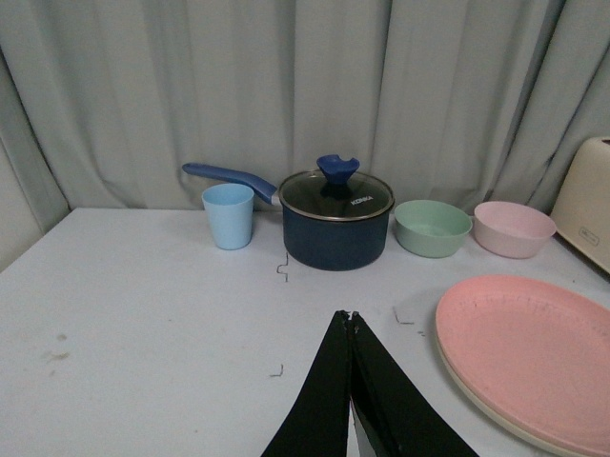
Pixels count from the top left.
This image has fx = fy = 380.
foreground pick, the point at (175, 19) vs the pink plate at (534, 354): The pink plate at (534, 354).
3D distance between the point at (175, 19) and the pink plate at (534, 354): 0.605 m.
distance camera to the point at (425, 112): 0.557 m.
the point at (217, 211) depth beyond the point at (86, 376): 0.156 m.
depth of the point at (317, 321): 0.462 m.
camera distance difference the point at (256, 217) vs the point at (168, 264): 0.115 m.
